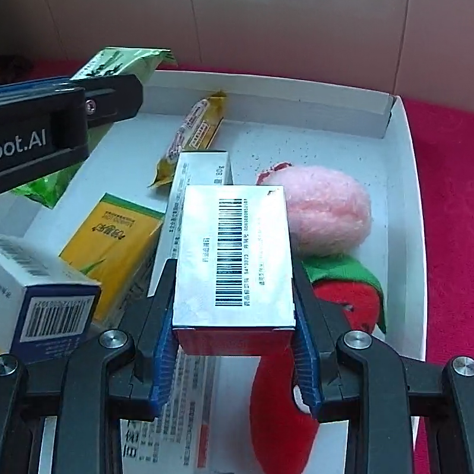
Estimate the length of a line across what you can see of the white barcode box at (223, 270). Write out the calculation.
Actual size ≈ 3.1 cm
Endpoints: (177, 270), (291, 270)
Size in the image = 291 − 177 = 114 px
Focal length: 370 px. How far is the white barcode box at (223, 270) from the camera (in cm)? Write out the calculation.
Distance = focal length × actual size ÷ size in the image = 370 × 3.1 ÷ 114 = 10.1 cm
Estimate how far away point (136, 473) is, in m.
0.100
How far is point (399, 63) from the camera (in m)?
0.293
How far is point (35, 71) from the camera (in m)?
0.402
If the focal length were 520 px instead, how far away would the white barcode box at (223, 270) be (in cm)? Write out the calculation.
Distance = focal length × actual size ÷ size in the image = 520 × 3.1 ÷ 114 = 14.1 cm
